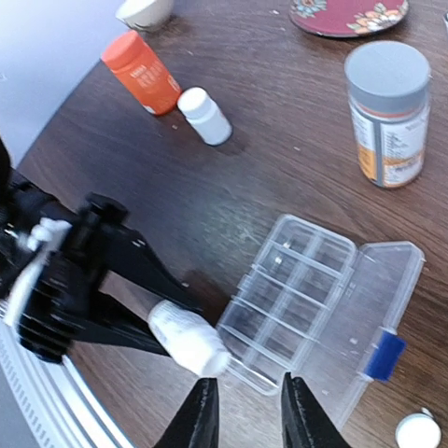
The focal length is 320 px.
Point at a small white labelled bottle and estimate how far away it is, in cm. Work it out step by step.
Pixel: (201, 111)
Edges: (192, 126), (218, 105)
Size in pixels = sqrt((218 - 192)^2 + (126 - 105)^2) = 33 px
Physical size: about 3.2 cm
Distance from the camera = focal length * physical size / size in pixels = 320 * 3.2 / 33 = 31.0 cm
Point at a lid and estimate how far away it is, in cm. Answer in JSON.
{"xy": [315, 312], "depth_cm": 22.4}
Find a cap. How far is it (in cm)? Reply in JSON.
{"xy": [124, 49], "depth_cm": 29.3}
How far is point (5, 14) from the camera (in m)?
0.403
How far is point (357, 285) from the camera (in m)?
0.221
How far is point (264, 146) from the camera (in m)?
0.305
